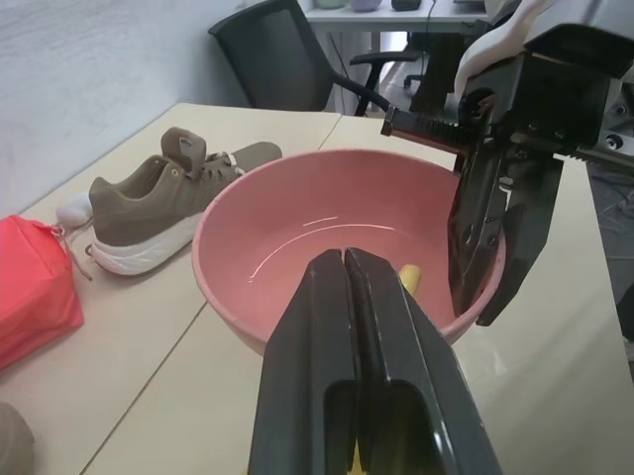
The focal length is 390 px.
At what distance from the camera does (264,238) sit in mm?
218

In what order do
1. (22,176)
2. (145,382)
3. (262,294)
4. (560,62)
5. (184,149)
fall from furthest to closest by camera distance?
(22,176) → (184,149) → (145,382) → (262,294) → (560,62)

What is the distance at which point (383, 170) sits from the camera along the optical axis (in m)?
0.225

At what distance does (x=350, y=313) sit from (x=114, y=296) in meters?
0.426

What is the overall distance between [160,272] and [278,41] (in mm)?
816

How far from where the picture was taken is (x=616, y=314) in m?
0.342

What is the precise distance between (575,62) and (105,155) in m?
0.734

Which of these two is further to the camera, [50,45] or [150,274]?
[50,45]

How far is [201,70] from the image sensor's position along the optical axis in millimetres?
871

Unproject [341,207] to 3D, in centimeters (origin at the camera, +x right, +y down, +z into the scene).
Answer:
(1.5, -1.9, 23.2)

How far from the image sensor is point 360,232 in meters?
0.230

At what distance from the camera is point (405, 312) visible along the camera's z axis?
68 mm

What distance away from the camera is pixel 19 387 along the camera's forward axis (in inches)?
13.97

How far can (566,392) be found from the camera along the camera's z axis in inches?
11.65

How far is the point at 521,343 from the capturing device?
0.331 meters

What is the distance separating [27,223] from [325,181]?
448mm

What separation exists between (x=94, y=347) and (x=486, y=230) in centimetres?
38.1

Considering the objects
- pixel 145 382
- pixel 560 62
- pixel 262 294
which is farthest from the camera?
pixel 145 382

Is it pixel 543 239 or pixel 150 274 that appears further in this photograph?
pixel 150 274

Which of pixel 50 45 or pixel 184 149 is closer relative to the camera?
pixel 184 149

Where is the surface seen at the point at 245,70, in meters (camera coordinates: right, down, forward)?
(-0.171, -0.405, 0.932)

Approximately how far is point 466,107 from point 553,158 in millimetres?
54

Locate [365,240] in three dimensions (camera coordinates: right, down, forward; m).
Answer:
(0.028, 0.001, 0.224)
